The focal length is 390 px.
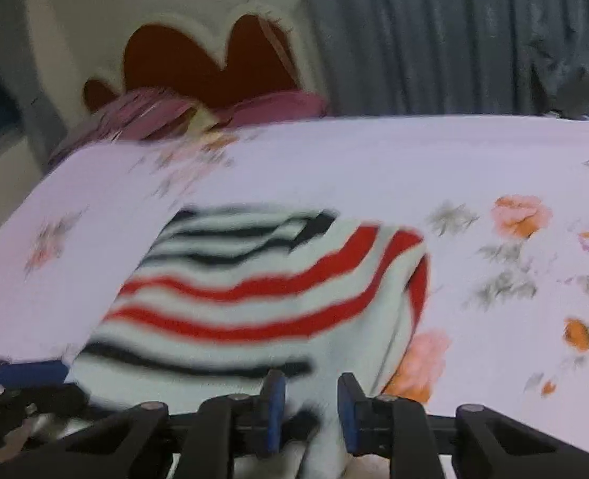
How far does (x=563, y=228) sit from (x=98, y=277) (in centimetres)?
46.1

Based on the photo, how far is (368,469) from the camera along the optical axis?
0.581 feet

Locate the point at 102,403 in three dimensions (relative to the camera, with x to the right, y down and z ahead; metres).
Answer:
(-0.117, 0.095, 0.202)

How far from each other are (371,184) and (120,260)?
283 millimetres

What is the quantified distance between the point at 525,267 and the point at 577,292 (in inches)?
1.77

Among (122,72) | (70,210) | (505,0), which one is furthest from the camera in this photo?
(122,72)

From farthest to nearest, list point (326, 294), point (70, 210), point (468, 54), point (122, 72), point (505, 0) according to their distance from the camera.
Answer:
point (122, 72) > point (468, 54) > point (505, 0) > point (70, 210) > point (326, 294)

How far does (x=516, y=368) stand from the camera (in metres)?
0.195

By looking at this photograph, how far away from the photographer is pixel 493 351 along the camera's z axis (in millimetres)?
210

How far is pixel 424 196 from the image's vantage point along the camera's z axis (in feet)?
1.155

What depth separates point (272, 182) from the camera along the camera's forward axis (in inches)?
17.73

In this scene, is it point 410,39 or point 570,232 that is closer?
point 570,232

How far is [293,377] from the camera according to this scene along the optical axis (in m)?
0.205

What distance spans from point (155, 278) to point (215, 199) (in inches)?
7.52

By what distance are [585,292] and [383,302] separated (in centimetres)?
14.9

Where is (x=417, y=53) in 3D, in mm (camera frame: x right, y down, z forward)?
(446, -707, 1307)

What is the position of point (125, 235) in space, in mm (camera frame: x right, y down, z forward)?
(-207, -9, 452)

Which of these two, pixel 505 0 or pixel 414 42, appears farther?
pixel 414 42

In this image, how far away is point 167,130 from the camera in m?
1.434

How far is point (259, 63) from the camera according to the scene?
158.1 cm

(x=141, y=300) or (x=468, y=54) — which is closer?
(x=141, y=300)

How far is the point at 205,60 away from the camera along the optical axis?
5.418ft

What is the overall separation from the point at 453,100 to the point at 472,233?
1.274 meters
